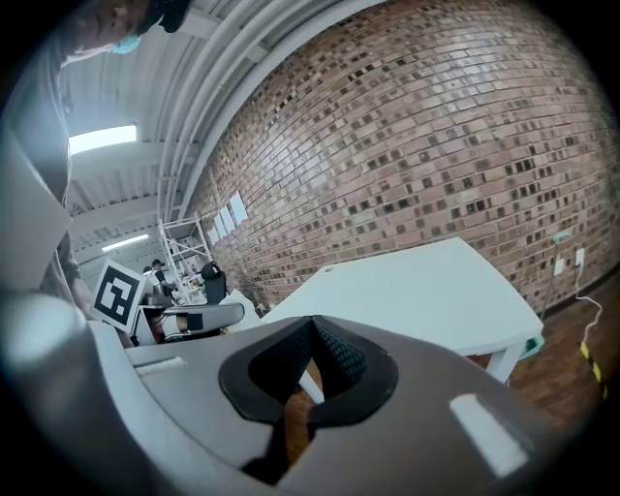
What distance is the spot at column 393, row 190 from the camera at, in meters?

0.649 m

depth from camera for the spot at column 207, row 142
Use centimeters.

146.4 cm

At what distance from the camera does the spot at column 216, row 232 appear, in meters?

1.818 m

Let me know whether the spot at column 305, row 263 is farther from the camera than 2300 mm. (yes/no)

no

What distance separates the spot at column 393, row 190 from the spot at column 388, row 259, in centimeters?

34.2 cm

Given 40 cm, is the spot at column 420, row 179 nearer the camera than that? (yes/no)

no

